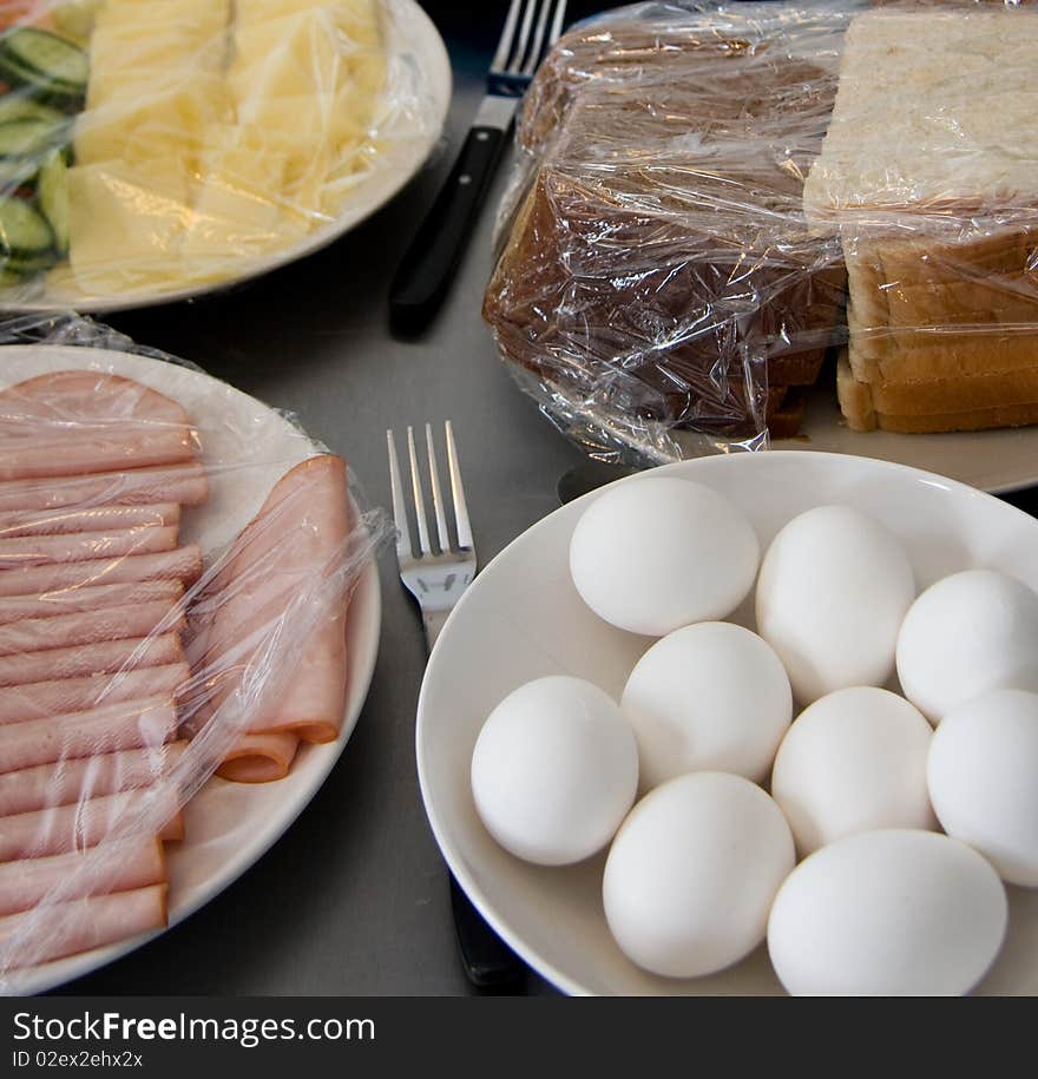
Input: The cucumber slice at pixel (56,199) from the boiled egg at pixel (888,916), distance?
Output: 403 mm
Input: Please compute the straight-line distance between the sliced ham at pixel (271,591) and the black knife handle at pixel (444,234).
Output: 210 mm
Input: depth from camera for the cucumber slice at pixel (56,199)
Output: 642 mm
